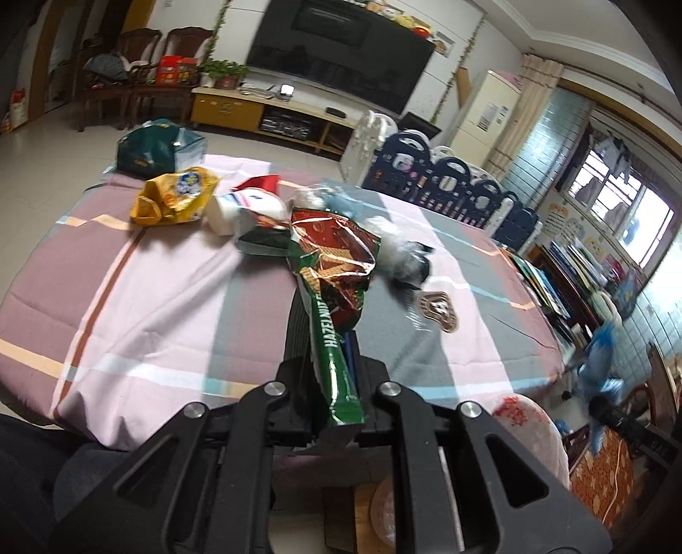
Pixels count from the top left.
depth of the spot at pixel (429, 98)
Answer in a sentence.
The depth of the spot at pixel (429, 98) is 2.21 metres.
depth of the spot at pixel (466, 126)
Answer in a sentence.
The depth of the spot at pixel (466, 126) is 2.11 metres.
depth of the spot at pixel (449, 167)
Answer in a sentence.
The depth of the spot at pixel (449, 167) is 1.50 metres.
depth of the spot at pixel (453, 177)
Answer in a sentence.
The depth of the spot at pixel (453, 177) is 1.55 metres.
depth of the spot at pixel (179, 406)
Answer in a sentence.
The depth of the spot at pixel (179, 406) is 0.16 metres.
